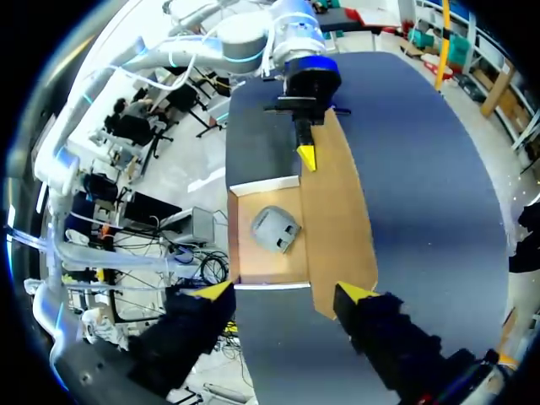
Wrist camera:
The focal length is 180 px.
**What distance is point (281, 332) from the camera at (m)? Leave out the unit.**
0.304

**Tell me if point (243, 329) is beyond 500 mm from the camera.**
no

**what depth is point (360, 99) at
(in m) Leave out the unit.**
0.363

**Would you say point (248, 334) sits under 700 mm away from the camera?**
yes

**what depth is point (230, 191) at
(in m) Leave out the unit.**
0.376

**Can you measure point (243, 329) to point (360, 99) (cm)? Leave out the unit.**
64.2

